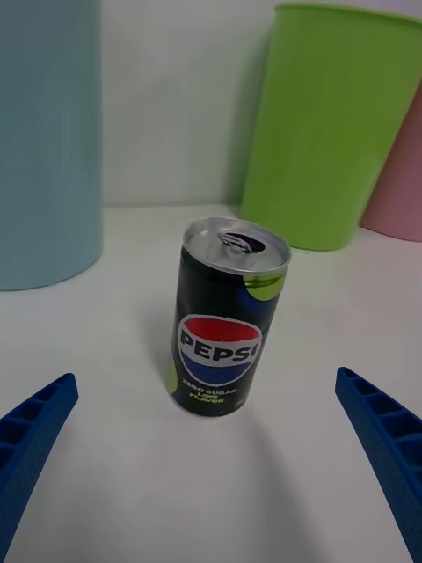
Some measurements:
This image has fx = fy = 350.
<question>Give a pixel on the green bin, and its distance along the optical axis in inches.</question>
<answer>(x=329, y=123), 13 inches</answer>
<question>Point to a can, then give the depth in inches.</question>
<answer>(x=226, y=322), 6 inches</answer>
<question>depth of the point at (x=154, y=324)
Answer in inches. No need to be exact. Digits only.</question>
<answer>10</answer>
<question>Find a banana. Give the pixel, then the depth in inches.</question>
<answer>not in the image</answer>
